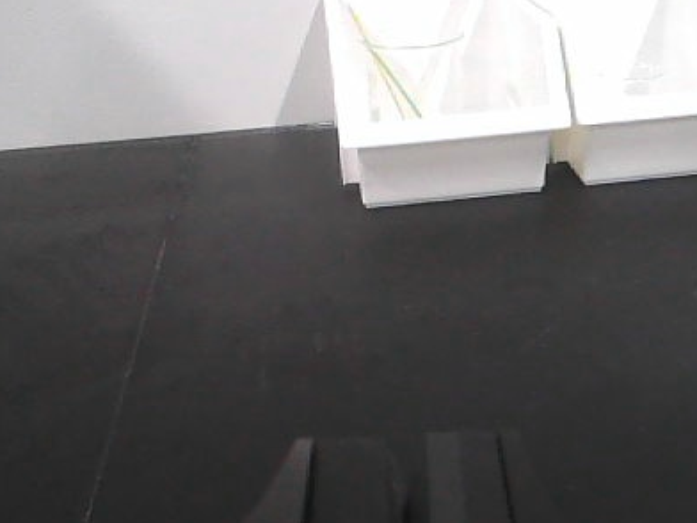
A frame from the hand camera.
need distance the surface at (52,420) to the surface at (175,269)
I need it in mm.
roughly 157 mm
Is the surface at (175,269) further away from the camera than the surface at (52,420)? Write 1 for yes and 0 for no.
1
Let me know the depth of the surface at (390,306). I need it in mm.
I'd say 500 mm.
Check which of the surface at (9,107) and the surface at (162,374) is farther from the camera.
The surface at (9,107), I'd say.
Between the surface at (185,116) and the surface at (429,210), which is further from where the shot was taken?
The surface at (185,116) is further away.
Taking depth into account, what's the distance between the surface at (185,116) and the surface at (390,306)? I need it in mm.
Approximately 383 mm.
how far apart the surface at (162,374) and the surface at (9,107)
I need it in mm.
Around 433 mm.
